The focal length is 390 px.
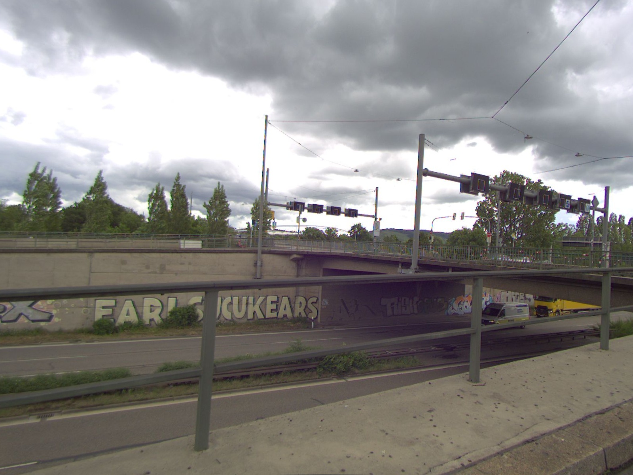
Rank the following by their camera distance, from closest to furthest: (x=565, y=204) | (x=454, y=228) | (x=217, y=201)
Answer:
(x=565, y=204)
(x=217, y=201)
(x=454, y=228)

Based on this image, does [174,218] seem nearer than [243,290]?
No

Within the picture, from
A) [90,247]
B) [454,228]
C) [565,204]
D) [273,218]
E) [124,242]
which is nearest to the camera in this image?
[90,247]

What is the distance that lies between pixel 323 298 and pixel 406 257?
568 inches

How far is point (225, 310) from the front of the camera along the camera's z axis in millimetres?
34068

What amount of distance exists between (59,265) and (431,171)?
26871mm

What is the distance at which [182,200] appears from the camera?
1894 inches

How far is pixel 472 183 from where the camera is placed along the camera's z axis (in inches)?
1074

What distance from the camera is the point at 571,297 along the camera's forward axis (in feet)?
59.4

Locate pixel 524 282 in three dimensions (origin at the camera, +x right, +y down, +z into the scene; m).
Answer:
(10.99, 2.30, 20.24)

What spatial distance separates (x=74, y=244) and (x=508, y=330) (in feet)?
124

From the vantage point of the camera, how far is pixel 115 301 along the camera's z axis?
30.1 meters

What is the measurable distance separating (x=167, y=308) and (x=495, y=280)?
967 inches

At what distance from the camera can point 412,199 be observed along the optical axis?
25.1m

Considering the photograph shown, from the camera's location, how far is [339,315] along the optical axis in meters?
39.4

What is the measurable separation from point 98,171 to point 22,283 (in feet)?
52.1

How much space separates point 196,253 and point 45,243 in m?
12.7

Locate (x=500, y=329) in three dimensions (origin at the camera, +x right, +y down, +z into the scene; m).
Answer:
(17.80, 8.55, 37.22)

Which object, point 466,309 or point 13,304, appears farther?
point 466,309

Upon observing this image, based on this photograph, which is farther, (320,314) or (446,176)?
(320,314)

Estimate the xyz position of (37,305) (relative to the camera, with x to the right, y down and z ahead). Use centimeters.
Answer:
(-1950, 460, 2774)

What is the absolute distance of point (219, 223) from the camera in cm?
4446

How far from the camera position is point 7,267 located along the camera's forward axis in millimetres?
27008
